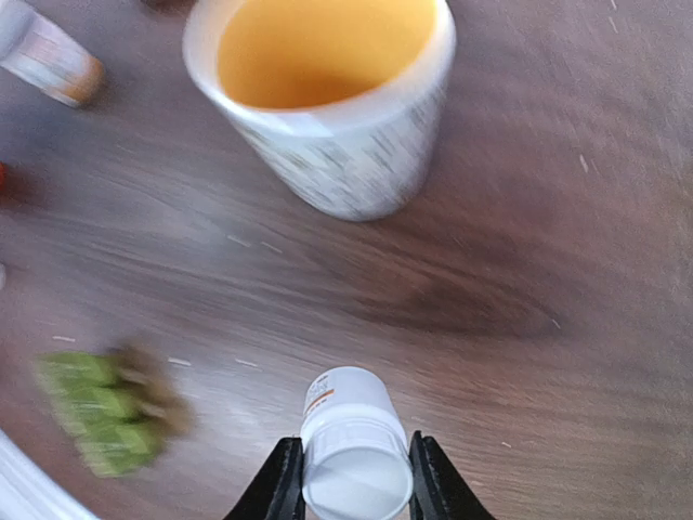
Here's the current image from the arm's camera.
So how far away from us is point (72, 470) in this picture?
(A) 6.3 centimetres (B) 9.6 centimetres (C) 21.8 centimetres (D) 14.4 centimetres
-> (C) 21.8 centimetres
Between point (63, 177) and point (375, 309), which is further from where the shot was taken?
(A) point (375, 309) (B) point (63, 177)
-> (B) point (63, 177)
Where along the depth axis is point (564, 457), counting from the camera?
(A) 18.4 centimetres (B) 11.4 centimetres
-> (A) 18.4 centimetres
Say whether point (600, 256) sits closer to the lens than point (112, 246) does.
(A) No (B) Yes
-> (B) Yes
If I'm looking through this camera, how far away is point (324, 348)?
(A) 41.9 centimetres (B) 21.0 centimetres
-> (B) 21.0 centimetres
Roughly how far is point (72, 470) from point (600, 256) in the actual scene?
(A) 44.6 centimetres (B) 67.5 centimetres
-> (A) 44.6 centimetres
How far do you reckon point (112, 246) is from point (375, 309)?
(A) 5.4 centimetres (B) 19.9 centimetres (C) 10.4 centimetres (D) 38.0 centimetres
-> (B) 19.9 centimetres
How far is point (564, 457) located from point (324, 348)?
(A) 168.0 centimetres (B) 36.8 centimetres (C) 17.2 centimetres (D) 78.6 centimetres
-> (C) 17.2 centimetres
